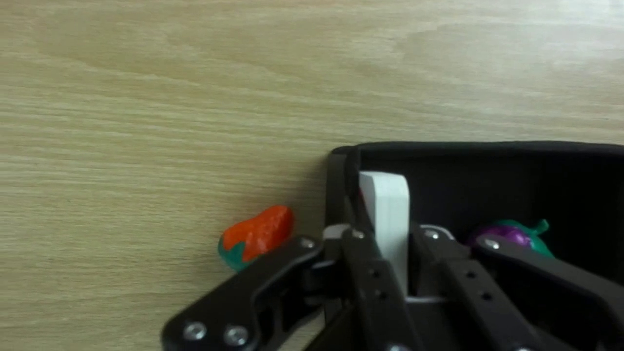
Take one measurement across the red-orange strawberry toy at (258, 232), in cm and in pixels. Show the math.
Real span: about 5.0 cm
Opposite edges: (222, 257), (291, 211)
Span in the image = sqrt((291 - 222)^2 + (257 - 211)^2) = 83 px
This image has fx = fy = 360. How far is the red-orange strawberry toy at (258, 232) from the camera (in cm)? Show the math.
Distance = focal length * real span / span in the image = 360 * 5.0 / 83 = 21.7 cm
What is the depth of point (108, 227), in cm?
22.8
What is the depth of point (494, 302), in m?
0.085
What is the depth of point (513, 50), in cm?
24.1
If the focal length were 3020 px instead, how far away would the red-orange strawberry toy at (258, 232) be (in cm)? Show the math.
Distance = focal length * real span / span in the image = 3020 * 5.0 / 83 = 181.9 cm
